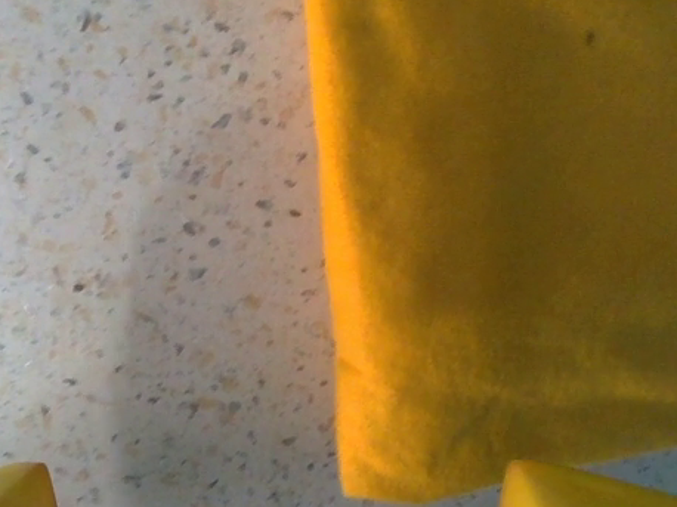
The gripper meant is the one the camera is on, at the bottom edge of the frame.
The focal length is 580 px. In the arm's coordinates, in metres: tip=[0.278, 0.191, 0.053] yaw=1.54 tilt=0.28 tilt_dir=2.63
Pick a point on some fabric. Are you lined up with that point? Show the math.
Fabric: pixel (526, 74)
Spot straight below the gripper: (252, 389)
Error right in the picture ≈ 0.055 m
Error up in the picture ≈ 0.068 m
Picture right, in the arm's axes = (cos(yaw), sin(yaw)) = (cos(1.54), sin(1.54)) = (0.031, 1.000)
Picture up, in the arm's axes = (-sin(yaw), cos(yaw)) = (-1.000, 0.031)
Move = error right · picture right + error up · picture up = 0.055 · (0.031, 1.000) + 0.068 · (-1.000, 0.031) = (-0.066, 0.057) m
Target = tip + move = (0.278, 0.191) + (-0.066, 0.057) = (0.212, 0.248) m
Distance to move = √((-0.066)² + 0.057²) = 0.087 m
Lined up (within 0.02 m)? 0.087 ≥ 0.02, so no
